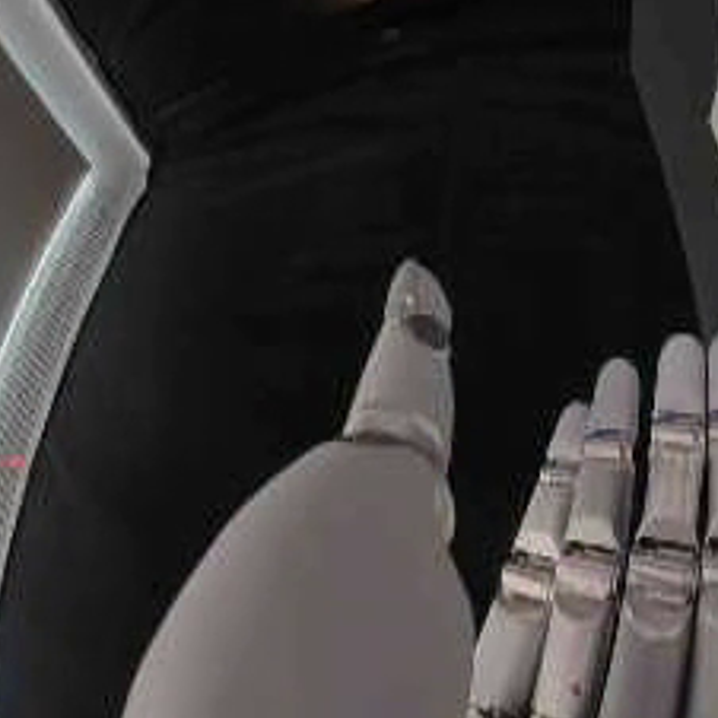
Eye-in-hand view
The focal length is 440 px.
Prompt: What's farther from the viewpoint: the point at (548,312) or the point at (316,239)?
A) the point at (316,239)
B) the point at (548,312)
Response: A

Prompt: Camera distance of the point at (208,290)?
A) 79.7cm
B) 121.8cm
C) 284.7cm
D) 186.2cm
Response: B

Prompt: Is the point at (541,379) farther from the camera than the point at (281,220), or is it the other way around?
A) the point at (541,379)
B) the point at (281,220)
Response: B

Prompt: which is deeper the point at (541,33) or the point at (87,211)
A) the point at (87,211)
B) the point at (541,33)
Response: A

